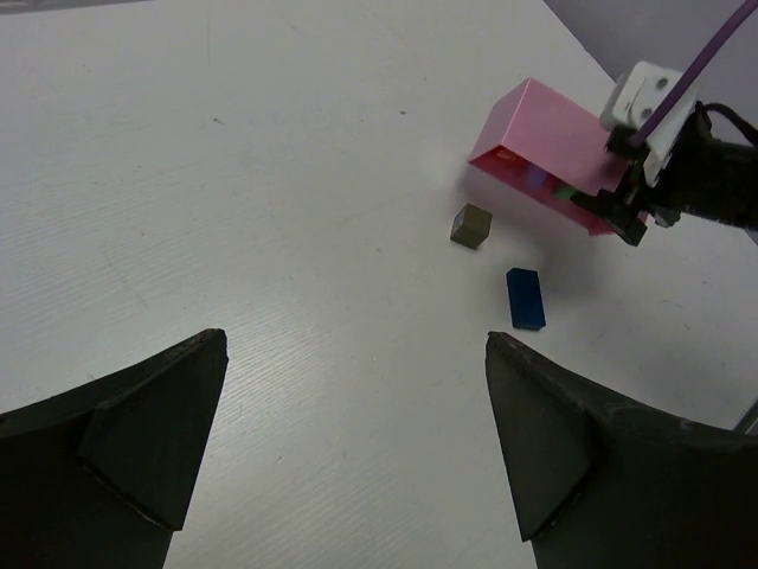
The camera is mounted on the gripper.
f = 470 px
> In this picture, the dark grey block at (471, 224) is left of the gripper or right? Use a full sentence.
Relative to my fingers, the dark grey block at (471, 224) is on my right.
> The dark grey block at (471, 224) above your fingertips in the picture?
Yes.
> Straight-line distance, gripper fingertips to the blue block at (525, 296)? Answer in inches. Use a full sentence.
The distance separating the blue block at (525, 296) from the fingertips is 13.5 in.
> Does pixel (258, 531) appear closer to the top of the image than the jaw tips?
No.
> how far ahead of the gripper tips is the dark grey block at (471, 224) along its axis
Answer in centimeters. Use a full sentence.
For the fingertips to be even with the dark grey block at (471, 224), the arm must advance 25.4 cm.
